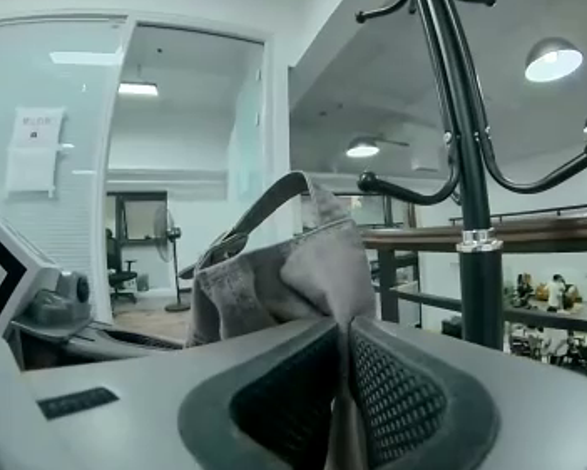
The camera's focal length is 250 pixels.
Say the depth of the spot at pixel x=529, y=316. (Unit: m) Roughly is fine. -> ~0.4 m.
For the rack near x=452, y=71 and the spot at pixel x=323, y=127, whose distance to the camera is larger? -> The spot at pixel x=323, y=127.
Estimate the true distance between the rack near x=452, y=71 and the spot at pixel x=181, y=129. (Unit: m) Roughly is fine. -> ~4.5 m.
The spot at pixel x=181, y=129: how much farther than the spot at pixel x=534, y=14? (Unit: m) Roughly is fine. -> ~2.6 m.
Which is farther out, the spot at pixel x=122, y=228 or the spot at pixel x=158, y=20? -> The spot at pixel x=122, y=228.
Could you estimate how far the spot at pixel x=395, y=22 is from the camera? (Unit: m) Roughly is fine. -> ~2.1 m.
